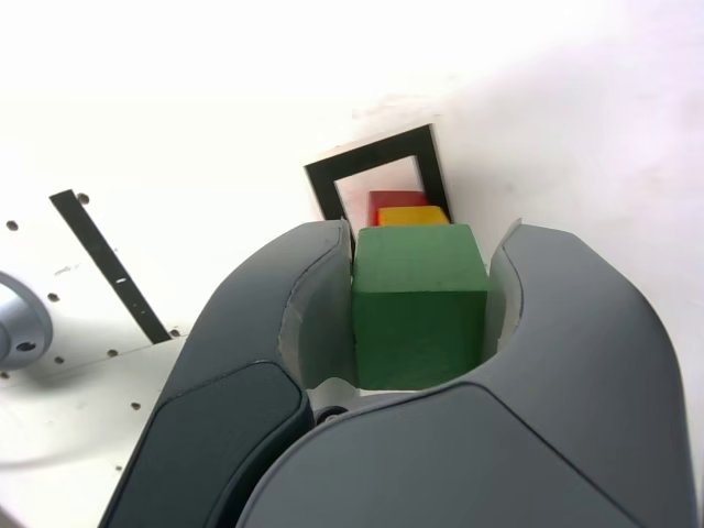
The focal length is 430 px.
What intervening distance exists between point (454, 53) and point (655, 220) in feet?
0.72

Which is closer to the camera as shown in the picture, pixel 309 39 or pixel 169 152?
pixel 309 39

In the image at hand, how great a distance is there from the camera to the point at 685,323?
403mm

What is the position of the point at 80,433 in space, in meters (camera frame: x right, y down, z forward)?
(-0.277, 0.176, 0.441)

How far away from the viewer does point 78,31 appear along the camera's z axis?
276 mm

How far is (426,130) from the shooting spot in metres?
0.31

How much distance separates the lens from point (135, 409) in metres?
0.43

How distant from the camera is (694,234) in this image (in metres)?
0.36

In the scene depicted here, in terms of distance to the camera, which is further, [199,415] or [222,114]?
[222,114]

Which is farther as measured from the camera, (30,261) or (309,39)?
(30,261)

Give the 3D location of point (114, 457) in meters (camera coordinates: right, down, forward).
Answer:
(-0.252, 0.207, 0.458)

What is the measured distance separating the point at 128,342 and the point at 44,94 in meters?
0.21

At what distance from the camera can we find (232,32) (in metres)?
0.28

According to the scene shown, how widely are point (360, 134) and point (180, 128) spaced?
0.13m

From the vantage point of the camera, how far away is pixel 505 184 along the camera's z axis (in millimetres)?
333

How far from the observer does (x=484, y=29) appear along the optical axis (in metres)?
0.28

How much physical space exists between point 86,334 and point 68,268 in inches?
2.66

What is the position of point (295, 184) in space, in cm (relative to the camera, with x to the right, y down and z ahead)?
(-4.1, -6.1, 32.7)

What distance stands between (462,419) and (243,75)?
0.29m

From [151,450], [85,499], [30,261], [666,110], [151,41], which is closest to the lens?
[151,450]

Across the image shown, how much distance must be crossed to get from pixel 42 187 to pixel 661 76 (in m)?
0.46

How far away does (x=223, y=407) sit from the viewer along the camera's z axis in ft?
0.23

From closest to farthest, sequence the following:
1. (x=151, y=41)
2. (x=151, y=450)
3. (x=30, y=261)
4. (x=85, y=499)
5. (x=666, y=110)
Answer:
(x=151, y=450)
(x=151, y=41)
(x=666, y=110)
(x=30, y=261)
(x=85, y=499)
